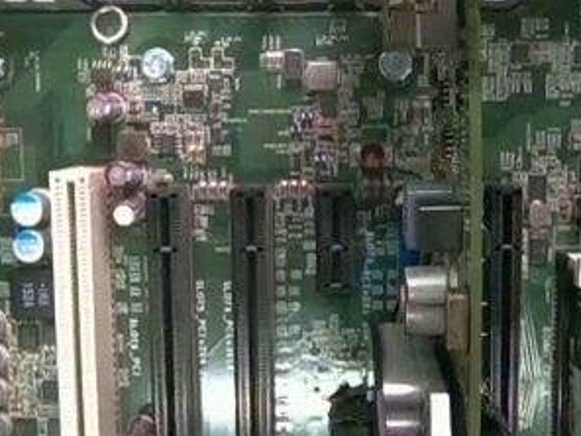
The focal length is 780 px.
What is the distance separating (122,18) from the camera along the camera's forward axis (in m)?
0.190

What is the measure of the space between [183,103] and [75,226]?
39 millimetres

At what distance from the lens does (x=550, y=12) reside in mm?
183

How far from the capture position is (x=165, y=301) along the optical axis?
7.77 inches

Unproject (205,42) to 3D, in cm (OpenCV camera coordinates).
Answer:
(-2.1, -4.3, 19.1)

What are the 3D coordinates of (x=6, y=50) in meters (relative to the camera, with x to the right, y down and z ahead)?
(-0.069, -0.041, 0.194)

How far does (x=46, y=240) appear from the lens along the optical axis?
194 millimetres

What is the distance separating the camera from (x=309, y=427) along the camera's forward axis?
201 millimetres

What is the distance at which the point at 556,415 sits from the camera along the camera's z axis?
19.3 centimetres

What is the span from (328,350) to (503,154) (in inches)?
2.61

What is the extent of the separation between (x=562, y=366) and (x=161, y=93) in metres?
0.121

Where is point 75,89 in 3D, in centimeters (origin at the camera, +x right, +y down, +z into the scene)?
(-5.2, -3.2, 19.4)

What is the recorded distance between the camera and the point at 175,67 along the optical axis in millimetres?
192

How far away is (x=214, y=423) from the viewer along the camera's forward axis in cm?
20.2

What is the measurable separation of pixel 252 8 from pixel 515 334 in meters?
0.102

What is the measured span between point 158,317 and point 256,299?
2.5 centimetres

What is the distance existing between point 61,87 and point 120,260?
0.147ft

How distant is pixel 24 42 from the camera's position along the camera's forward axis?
7.61 inches
